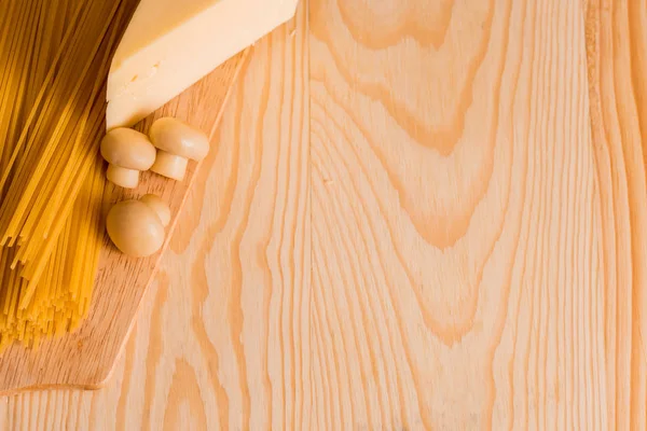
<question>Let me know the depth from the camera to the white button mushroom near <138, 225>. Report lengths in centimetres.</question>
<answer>46.1 centimeters</answer>
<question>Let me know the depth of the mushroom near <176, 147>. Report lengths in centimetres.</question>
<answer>47.3 centimeters</answer>
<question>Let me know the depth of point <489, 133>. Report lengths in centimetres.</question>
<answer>52.0 centimeters</answer>
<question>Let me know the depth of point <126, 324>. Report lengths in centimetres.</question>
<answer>46.7 centimeters</answer>
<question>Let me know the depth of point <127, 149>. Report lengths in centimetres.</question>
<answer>46.6 centimeters</answer>
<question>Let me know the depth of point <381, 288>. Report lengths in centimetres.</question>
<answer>49.5 centimeters</answer>
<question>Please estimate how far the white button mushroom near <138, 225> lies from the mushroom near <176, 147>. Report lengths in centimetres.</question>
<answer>3.8 centimeters</answer>
